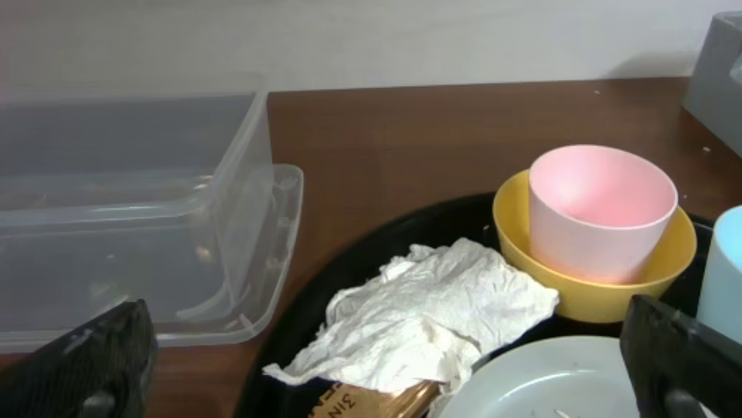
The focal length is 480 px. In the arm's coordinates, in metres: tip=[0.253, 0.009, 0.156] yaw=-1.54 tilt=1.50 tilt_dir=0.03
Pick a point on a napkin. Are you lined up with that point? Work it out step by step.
Napkin: pixel (421, 316)
Spot straight below the gripper: below the image
Error right in the image ~ 0.011 m
Error up in the image ~ 0.110 m
Image right, in the arm's axes = (cos(yaw), sin(yaw)) = (cos(-1.54), sin(-1.54)) = (0.031, -1.000)
Image up, in the arm's axes = (-sin(yaw), cos(yaw)) = (1.000, 0.031)
Move = error right * image right + error up * image up = 0.011 * (0.031, -1.000) + 0.110 * (1.000, 0.031) = (0.110, -0.008) m
New position = tip + move = (0.253, 0.009) + (0.110, -0.008) = (0.363, 0.001) m
Length of the move = sqrt(0.110**2 + (-0.008)**2) = 0.110 m
Lined up (within 0.02 m)? 0.110 >= 0.02, so no
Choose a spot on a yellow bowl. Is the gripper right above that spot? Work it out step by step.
Yellow bowl: pixel (512, 238)
Spot straight below the gripper: below the image
Error right in the image ~ 0.070 m
Error up in the image ~ 0.169 m
Image right, in the arm's axes = (cos(yaw), sin(yaw)) = (cos(-1.54), sin(-1.54)) = (0.031, -1.000)
Image up, in the arm's axes = (-sin(yaw), cos(yaw)) = (1.000, 0.031)
Move = error right * image right + error up * image up = 0.070 * (0.031, -1.000) + 0.169 * (1.000, 0.031) = (0.171, -0.065) m
New position = tip + move = (0.253, 0.009) + (0.171, -0.065) = (0.424, -0.056) m
Length of the move = sqrt(0.171**2 + (-0.065)**2) = 0.183 m
Lined up (within 0.02 m)? 0.183 >= 0.02, so no
